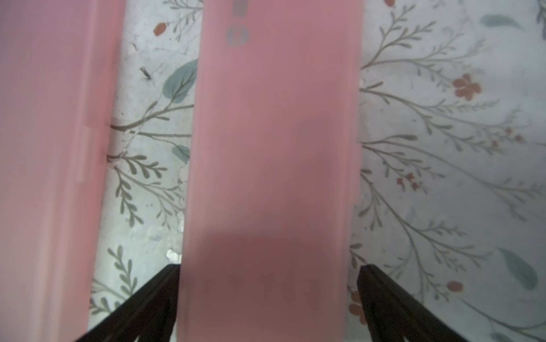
Prompt: Determine the lateral and vertical displacement of the end effector required to align it with the pink case at column 59, row 37 in the gripper's frame. Report lengths in centimetres.
Response: Left 12.4cm; up 10.2cm.

Prompt: Along the tool's pointing axis, how far past the tip is the pink case at column 59, row 37 in centimetres?
Response: Approximately 6.8cm.

